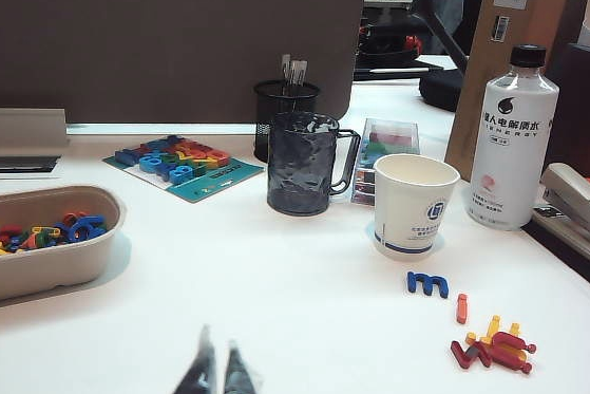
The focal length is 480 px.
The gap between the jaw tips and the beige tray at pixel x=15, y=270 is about 32.4 centimeters.
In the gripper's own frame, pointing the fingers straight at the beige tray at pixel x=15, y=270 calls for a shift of 18.3 centimeters left and 17.3 centimeters down.
